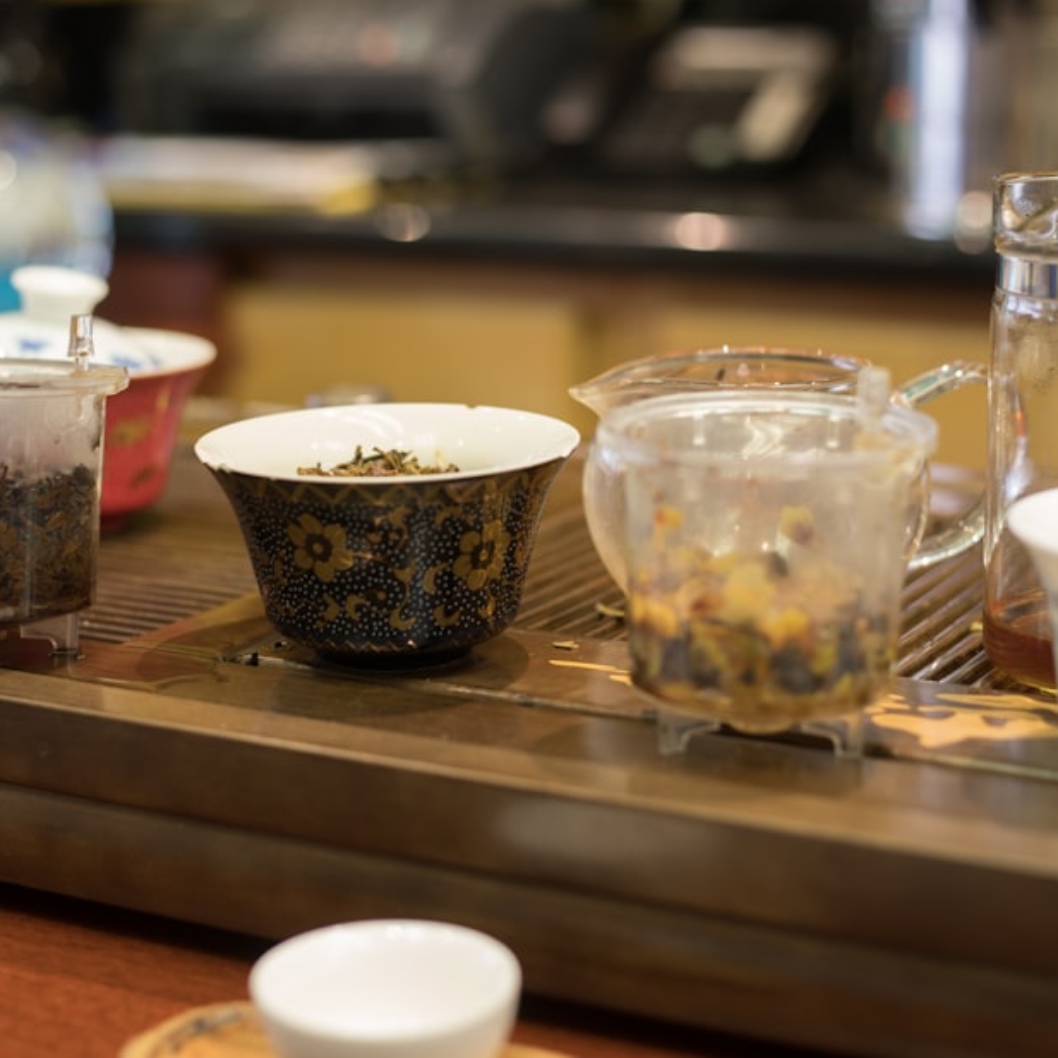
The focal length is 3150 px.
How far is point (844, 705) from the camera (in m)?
0.751
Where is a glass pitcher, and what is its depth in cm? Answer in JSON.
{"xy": [755, 378], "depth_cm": 87.1}
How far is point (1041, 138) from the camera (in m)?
1.613
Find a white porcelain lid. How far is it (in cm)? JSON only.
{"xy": [55, 326], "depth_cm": 99.0}
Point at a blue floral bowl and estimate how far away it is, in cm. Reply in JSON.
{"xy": [391, 520], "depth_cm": 81.0}
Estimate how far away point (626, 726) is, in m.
0.784
